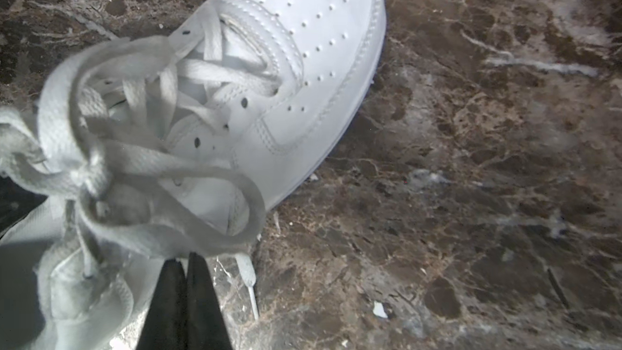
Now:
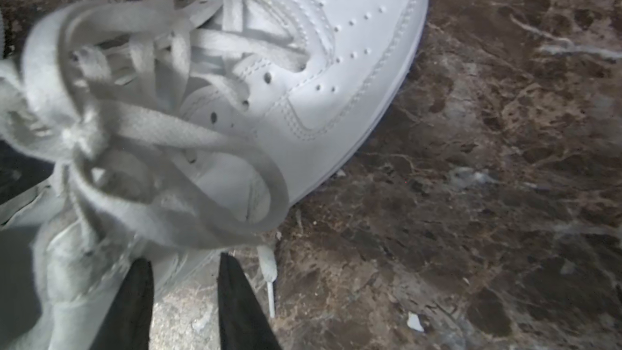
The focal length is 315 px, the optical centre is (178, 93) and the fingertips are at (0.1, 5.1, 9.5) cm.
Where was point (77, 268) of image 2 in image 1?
[79, 290]
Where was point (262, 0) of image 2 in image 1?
[238, 29]
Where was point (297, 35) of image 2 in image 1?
[270, 63]
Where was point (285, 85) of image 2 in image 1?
[260, 108]
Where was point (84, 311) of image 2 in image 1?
[86, 326]
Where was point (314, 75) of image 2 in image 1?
[285, 98]
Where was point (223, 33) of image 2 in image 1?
[205, 63]
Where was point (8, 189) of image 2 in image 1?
[7, 218]
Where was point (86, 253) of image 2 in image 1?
[87, 277]
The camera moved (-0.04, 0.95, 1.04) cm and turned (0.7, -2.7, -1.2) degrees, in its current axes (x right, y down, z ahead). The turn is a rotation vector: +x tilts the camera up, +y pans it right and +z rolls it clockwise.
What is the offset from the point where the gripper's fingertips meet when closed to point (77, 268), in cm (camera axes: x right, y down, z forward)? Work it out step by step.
Same point in image 1: (79, 290)
Lens distortion: small, but non-square pixels can throw off triangulation
Depth ≈ 8.4 cm
Right of the camera ≈ -2.7 cm
Down from the camera ≈ 4.4 cm
Offset = (right, down, depth) − fingertips = (-2.7, 4.4, 8.4) − (0.1, 5.1, 9.5) = (-2.8, -0.7, -1.1) cm
If I closed now, would that point be between the fingertips? maybe
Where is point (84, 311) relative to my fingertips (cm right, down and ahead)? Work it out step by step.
Same point in image 1: (86, 326)
Lens distortion: small, but non-square pixels can throw off triangulation
Depth ≈ 8.8 cm
Right of the camera ≈ -2.6 cm
Down from the camera ≈ 5.7 cm
Offset = (right, down, depth) − fingertips = (-2.6, 5.7, 8.8) − (0.1, 5.1, 9.5) = (-2.7, 0.6, -0.7) cm
If I closed now, would that point be between the fingertips? maybe
